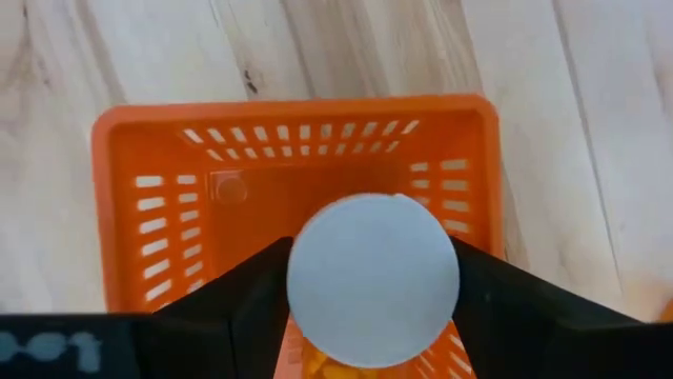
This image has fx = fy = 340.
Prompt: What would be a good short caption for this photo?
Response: A black gripper holds a round white object over an orange plastic basket.

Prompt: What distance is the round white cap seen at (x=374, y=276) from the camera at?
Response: Close to 0.084 m.

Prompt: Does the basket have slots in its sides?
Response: Yes, rows of slots.

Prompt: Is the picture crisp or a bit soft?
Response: A bit soft and blurry.

